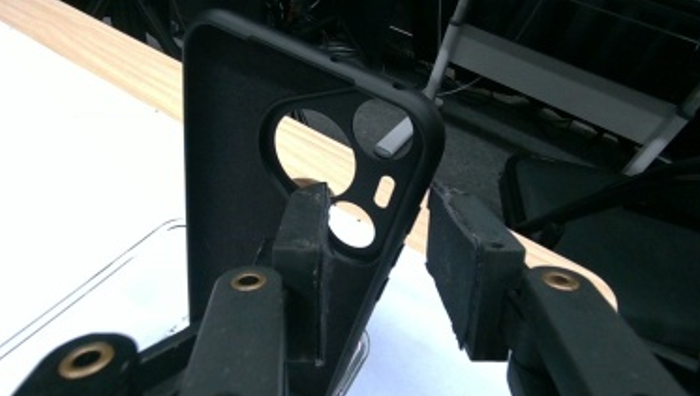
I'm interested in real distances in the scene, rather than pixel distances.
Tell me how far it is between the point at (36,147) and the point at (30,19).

0.270 m

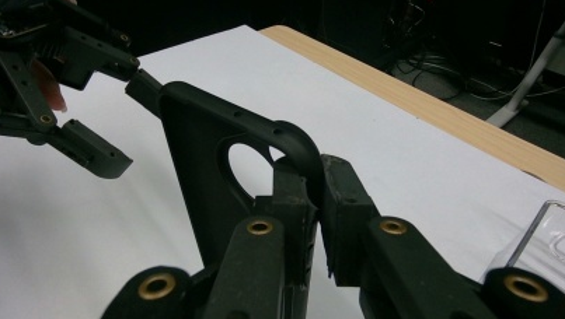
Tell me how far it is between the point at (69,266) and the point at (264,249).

0.277 m

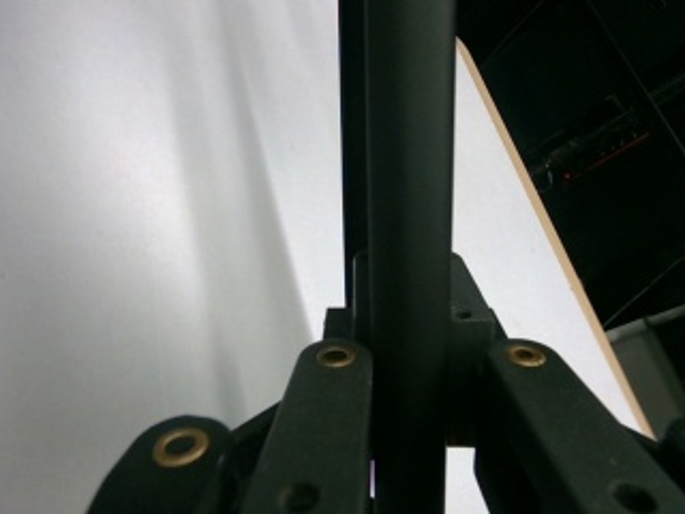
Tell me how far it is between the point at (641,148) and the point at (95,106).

2.016 m

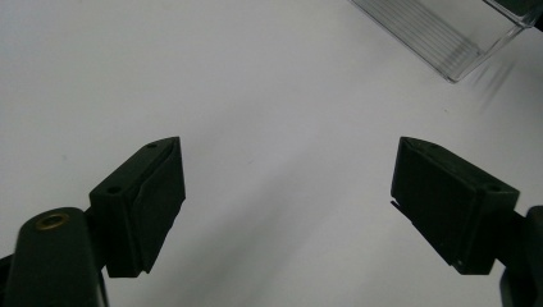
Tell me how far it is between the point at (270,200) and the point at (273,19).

0.181 m

